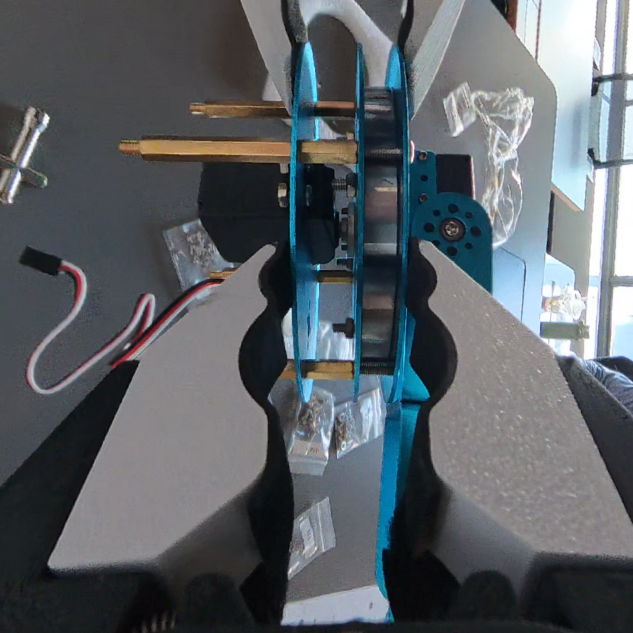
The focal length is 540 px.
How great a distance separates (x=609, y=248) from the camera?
336.3cm

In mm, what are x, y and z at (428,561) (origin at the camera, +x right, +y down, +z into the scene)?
(25, 52, 116)

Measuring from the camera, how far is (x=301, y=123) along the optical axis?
0.488ft

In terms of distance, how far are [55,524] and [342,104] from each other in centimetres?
13.7

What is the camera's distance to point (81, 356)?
0.285m

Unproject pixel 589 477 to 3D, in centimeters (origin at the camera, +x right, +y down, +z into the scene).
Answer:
(3.7, 2.1, 7.1)

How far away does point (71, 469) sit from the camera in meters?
0.078

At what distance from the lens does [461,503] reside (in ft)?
0.227

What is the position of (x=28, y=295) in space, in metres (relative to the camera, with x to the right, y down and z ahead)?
(-0.134, -0.012, 0.267)

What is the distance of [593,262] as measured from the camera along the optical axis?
10.958ft

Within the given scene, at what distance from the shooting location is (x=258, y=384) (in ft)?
0.320

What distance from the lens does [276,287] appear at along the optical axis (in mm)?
122

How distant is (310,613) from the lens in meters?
0.412
